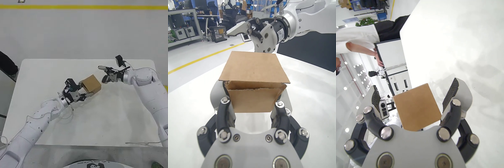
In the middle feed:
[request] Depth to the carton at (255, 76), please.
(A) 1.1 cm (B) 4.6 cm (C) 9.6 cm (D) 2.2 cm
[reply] C
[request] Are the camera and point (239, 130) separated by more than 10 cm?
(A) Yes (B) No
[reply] A
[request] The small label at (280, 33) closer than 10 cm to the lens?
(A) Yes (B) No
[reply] B
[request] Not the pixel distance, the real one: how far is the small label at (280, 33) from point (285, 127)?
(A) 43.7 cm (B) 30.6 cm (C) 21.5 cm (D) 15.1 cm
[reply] C
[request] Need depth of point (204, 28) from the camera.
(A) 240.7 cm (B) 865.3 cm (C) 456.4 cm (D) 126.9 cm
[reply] A
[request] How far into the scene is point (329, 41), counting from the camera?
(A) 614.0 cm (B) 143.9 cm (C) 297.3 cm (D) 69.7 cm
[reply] D
